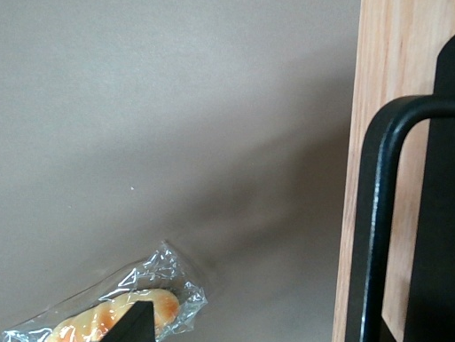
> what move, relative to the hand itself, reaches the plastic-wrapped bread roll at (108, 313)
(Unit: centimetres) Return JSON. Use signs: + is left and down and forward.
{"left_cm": 14.8, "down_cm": 9.9, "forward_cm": 14.7}
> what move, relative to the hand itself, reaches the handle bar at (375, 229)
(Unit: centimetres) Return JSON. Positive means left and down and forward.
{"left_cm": -3.9, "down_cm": -4.9, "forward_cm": -6.0}
